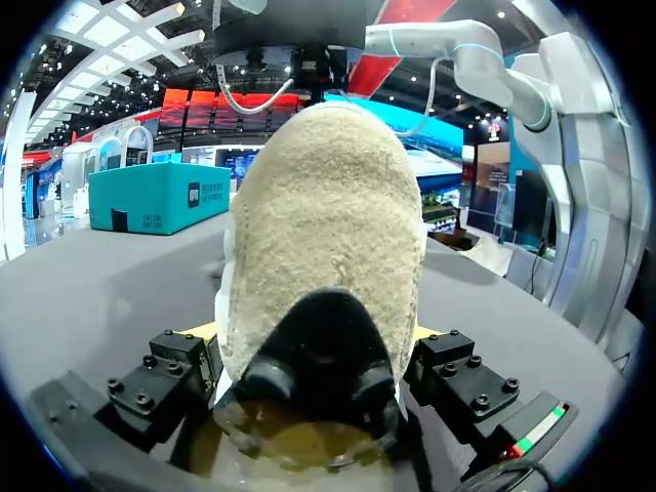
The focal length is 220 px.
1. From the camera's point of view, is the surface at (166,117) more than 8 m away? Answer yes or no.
no
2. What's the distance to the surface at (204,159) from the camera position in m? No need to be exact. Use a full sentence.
Judging by eye, the surface at (204,159) is 4.89 m from the camera.
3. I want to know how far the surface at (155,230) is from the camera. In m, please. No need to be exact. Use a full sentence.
The range from the camera to the surface at (155,230) is 0.33 m.
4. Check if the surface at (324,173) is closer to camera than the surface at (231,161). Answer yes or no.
yes
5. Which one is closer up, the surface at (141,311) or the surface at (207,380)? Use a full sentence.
For the surface at (141,311) versus the surface at (207,380), closer to the camera is the surface at (207,380).
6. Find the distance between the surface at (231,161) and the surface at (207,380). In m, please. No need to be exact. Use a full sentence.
Between the surface at (231,161) and the surface at (207,380), the distance is 6.02 m.
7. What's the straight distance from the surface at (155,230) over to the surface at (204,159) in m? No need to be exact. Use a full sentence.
The 3D distance between the surface at (155,230) and the surface at (204,159) comes to 5.83 m.
